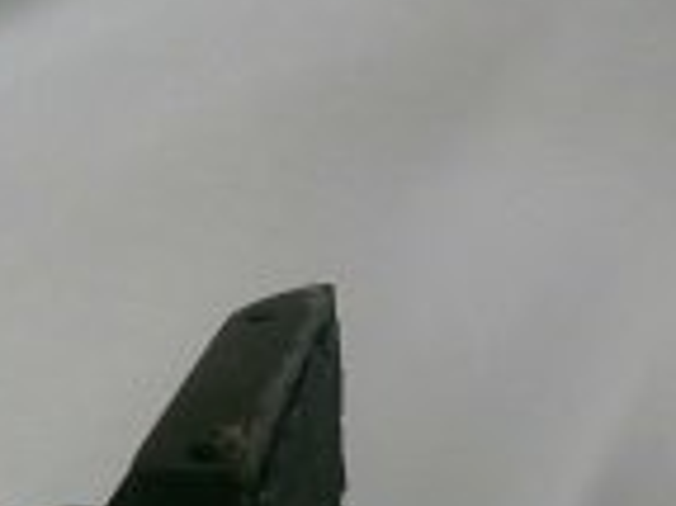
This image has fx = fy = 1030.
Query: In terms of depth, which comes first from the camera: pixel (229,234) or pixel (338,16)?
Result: pixel (229,234)
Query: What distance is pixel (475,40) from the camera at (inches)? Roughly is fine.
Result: roughly 9 inches
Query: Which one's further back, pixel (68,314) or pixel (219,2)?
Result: pixel (219,2)
